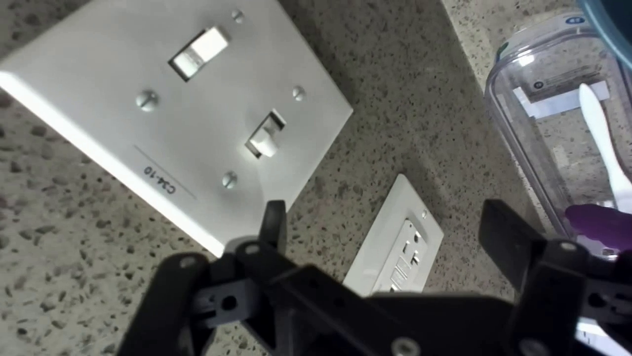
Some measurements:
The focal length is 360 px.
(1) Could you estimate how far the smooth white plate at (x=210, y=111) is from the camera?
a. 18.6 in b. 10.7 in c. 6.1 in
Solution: c
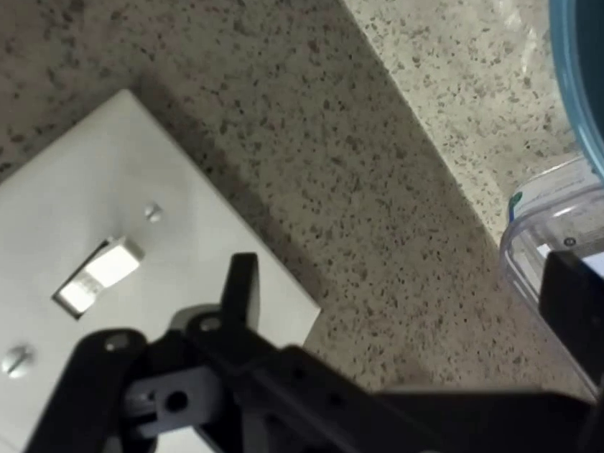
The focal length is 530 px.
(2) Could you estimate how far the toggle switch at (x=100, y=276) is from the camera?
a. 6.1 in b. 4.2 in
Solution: a
